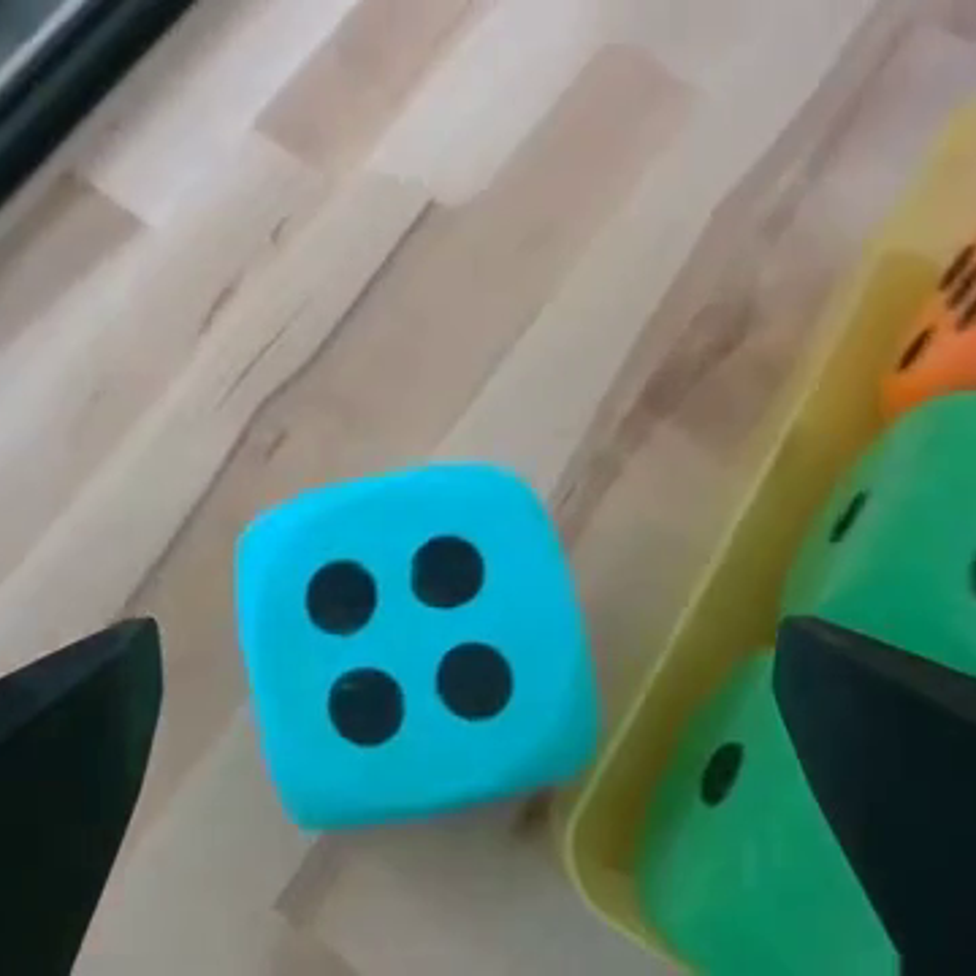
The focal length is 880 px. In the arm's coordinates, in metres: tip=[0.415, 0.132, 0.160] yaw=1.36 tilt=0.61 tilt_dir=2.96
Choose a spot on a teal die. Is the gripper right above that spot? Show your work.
Teal die: at (413, 624)
Going straight down, the gripper lands at: (449, 688)
Error right in the picture ≈ -0.008 m
Error up in the picture ≈ 0.014 m
Picture right, in the arm's axes = (cos(yaw), sin(yaw)) = (cos(1.36), sin(1.36)) = (0.209, 0.978)
Picture up, in the arm's axes = (-sin(yaw), cos(yaw)) = (-0.978, 0.209)
Move = error right × picture right + error up × picture up = -0.008 × (0.209, 0.978) + 0.014 × (-0.978, 0.209) = (-0.015, -0.005) m
Goal = tip + move = (0.415, 0.132) + (-0.015, -0.005) = (0.400, 0.127) m
Length of the move = √((-0.015)² + (-0.005)²) = 0.016 m
Lined up (within 0.02 m)? 0.016 < 0.02, so yes
